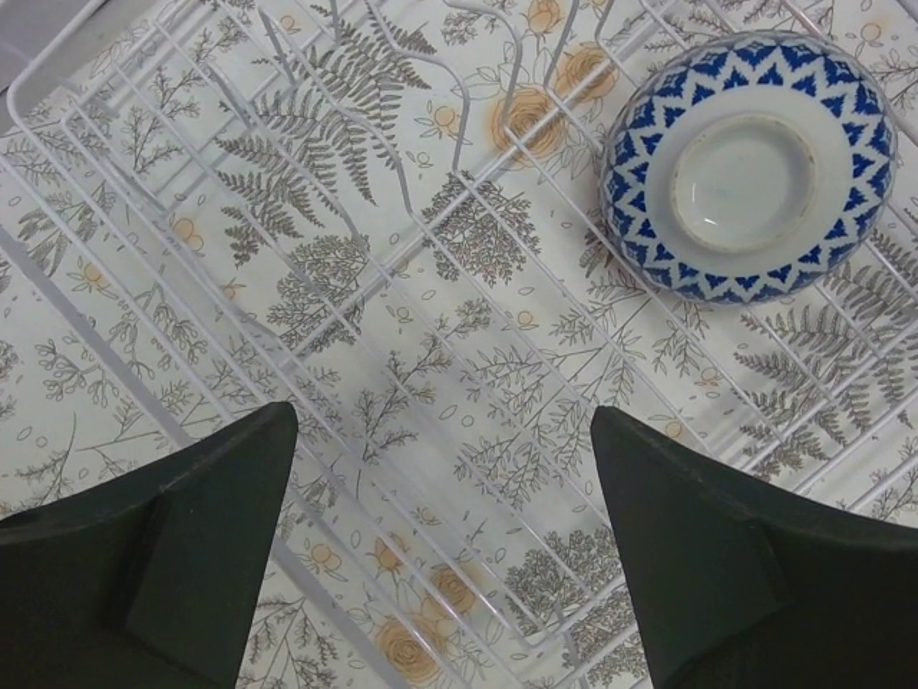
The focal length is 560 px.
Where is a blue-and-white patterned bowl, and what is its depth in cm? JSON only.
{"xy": [750, 158], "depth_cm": 20.0}
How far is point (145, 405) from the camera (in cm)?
31.3
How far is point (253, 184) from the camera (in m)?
0.304
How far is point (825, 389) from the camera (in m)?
0.271
